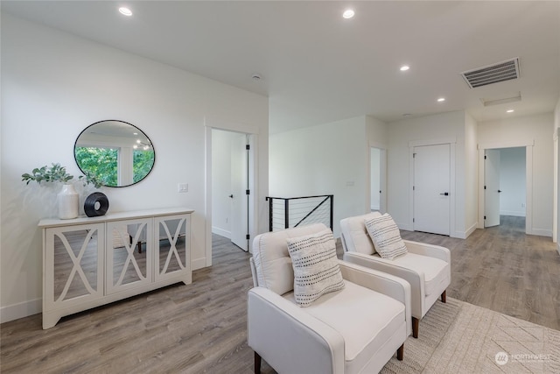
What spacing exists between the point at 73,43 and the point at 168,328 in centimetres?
295

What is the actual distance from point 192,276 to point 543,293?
3985mm

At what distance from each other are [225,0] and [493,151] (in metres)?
7.23

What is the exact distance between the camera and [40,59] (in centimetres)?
227

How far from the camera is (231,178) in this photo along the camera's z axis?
4672 mm

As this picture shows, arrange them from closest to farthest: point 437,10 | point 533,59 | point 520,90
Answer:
point 437,10
point 533,59
point 520,90

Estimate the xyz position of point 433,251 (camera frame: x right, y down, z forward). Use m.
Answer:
(1.57, 0.66, 2.41)

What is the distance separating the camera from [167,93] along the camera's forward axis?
3.03 metres

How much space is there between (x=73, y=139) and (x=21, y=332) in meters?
1.74

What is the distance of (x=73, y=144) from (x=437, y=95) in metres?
5.18

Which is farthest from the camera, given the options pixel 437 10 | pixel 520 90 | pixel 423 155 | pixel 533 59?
pixel 423 155

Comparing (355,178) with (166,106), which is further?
(355,178)

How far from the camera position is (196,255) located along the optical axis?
10.7 feet

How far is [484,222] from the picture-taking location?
5906mm

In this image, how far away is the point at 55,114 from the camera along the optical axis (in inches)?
91.4

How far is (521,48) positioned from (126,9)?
4061 millimetres

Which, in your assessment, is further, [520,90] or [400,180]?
[400,180]

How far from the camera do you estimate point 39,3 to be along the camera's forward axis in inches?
79.3

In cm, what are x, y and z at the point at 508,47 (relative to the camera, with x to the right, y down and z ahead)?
(252, -153, 261)

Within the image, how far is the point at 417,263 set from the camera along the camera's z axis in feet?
7.23

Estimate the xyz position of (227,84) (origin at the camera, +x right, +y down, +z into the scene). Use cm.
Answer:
(-80, -155, 357)

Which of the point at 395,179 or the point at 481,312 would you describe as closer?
the point at 481,312

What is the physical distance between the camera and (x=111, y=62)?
8.65ft
